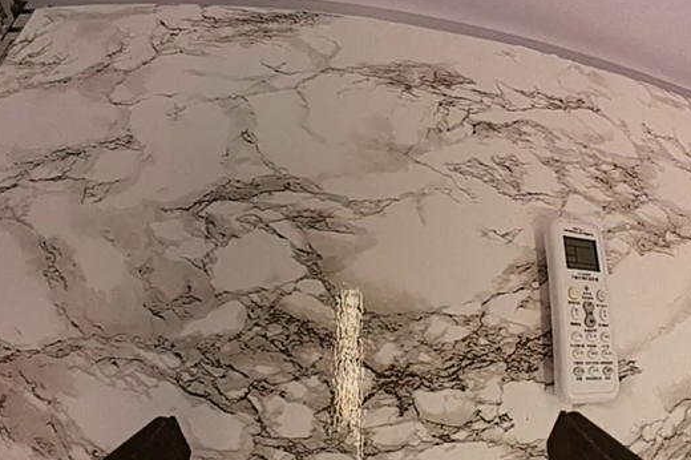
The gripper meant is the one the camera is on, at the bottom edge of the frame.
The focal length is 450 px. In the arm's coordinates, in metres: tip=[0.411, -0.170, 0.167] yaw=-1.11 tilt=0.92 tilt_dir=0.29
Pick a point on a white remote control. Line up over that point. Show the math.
White remote control: at (584, 341)
Where the gripper would land: (311, 439)
Error right in the picture ≈ 0.173 m
Error up in the picture ≈ 0.051 m
Picture right, in the arm's axes = (cos(yaw), sin(yaw)) = (cos(-1.11), sin(-1.11)) = (0.445, -0.896)
Picture up, in the arm's axes = (-sin(yaw), cos(yaw)) = (0.896, 0.445)
Move = error right × picture right + error up × picture up = 0.173 × (0.445, -0.896) + 0.051 × (0.896, 0.445) = (0.123, -0.132) m
Target = tip + move = (0.411, -0.170) + (0.123, -0.132) = (0.534, -0.302) m
Length of the move = √(0.123² + (-0.132)²) = 0.180 m
Lined up before moving (within 0.02 m)? 0.180 ≥ 0.02, so no
